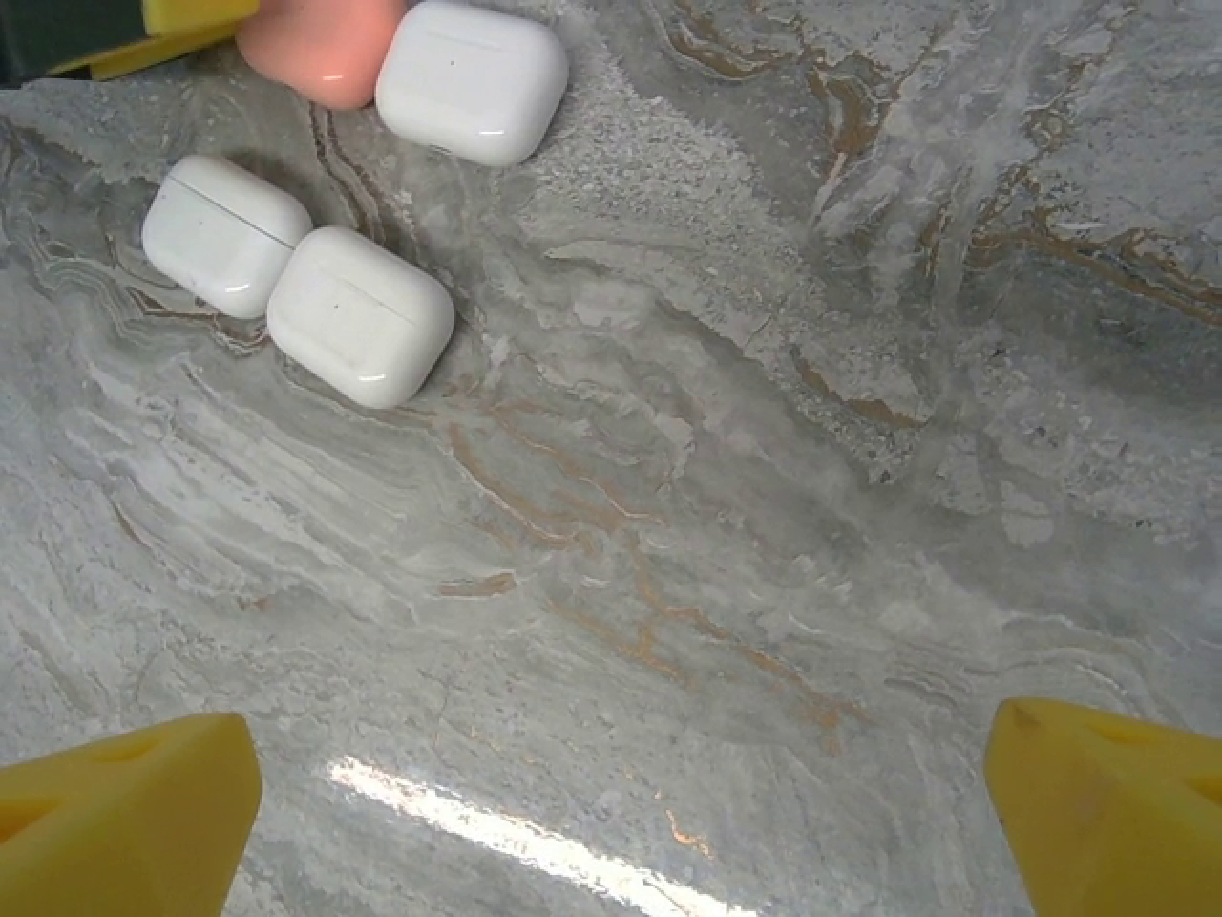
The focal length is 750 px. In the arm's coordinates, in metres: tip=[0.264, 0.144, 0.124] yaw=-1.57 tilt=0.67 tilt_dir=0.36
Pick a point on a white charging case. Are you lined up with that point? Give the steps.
White charging case: at (472, 81)
Spot straight below the gripper: (736, 662)
Error right in the image ≈ -0.065 m
Error up in the image ≈ 0.169 m
Image right, in the arm's axes = (cos(yaw), sin(yaw)) = (cos(-1.57), sin(-1.57)) = (0.001, -1.000)
Image up, in the arm's axes = (-sin(yaw), cos(yaw)) = (1.000, 0.001)
Move = error right · image right + error up · image up = -0.065 · (0.001, -1.000) + 0.169 · (1.000, 0.001) = (0.169, 0.065) m
New position = tip + move = (0.264, 0.144) + (0.169, 0.065) = (0.433, 0.209) m
Distance to move = √(0.169² + 0.065²) = 0.181 m
Lined up (within 0.02 m)? 0.181 ≥ 0.02, so no
